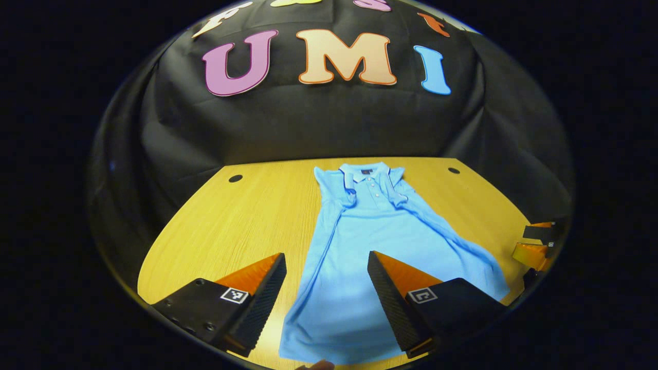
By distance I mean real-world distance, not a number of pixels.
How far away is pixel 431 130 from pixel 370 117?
26.7 centimetres

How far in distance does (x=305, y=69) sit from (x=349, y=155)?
15.65 inches

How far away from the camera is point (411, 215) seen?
313mm

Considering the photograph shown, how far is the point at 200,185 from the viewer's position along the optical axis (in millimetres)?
579

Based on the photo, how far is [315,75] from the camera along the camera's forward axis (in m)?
0.41

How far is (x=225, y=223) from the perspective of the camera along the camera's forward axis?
31.6cm

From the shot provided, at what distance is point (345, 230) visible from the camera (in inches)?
11.57

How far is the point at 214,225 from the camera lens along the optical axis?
30.5cm

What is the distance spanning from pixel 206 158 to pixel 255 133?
0.27 m

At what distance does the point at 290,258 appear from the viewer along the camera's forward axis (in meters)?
0.24

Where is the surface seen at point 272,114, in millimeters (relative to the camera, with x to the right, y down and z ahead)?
(-193, -286, 483)

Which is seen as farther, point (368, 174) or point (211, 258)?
point (368, 174)

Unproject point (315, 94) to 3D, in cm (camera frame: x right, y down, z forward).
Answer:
(-4.4, -34.2, 44.5)

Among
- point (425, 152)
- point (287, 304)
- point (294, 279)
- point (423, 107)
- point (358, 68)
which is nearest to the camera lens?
point (287, 304)

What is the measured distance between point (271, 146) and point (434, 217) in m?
0.57

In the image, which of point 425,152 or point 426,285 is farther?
point 425,152

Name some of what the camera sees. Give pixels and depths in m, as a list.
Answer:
- wooden table (231, 220): 0.324 m
- light blue polo shirt (382, 241): 0.266 m

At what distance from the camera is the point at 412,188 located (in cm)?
38.9
